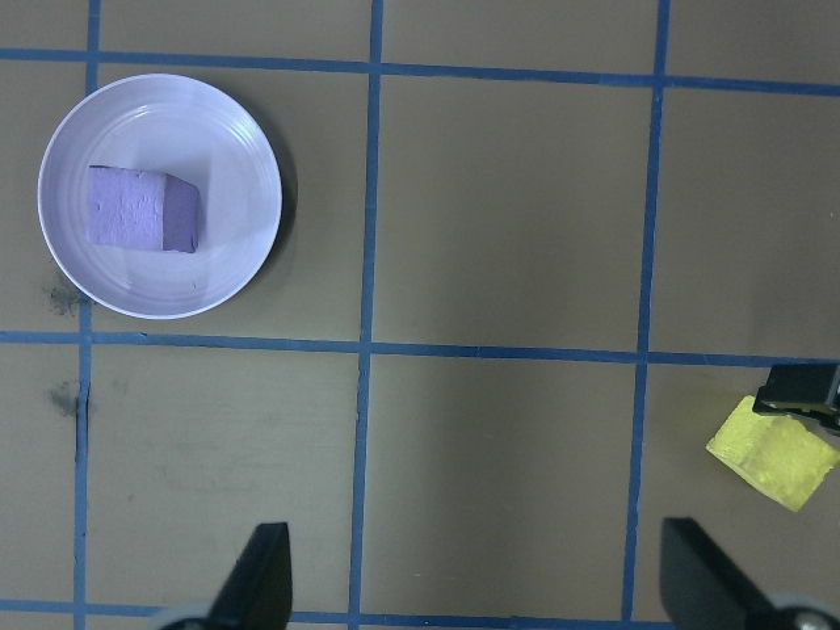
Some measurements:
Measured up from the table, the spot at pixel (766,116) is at 0.0 centimeters.
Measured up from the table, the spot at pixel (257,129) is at 2.5 centimeters.
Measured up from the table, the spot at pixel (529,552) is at 0.0 centimeters.
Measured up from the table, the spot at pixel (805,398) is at 9.8 centimeters.
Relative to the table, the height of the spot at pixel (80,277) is 2.2 centimeters.
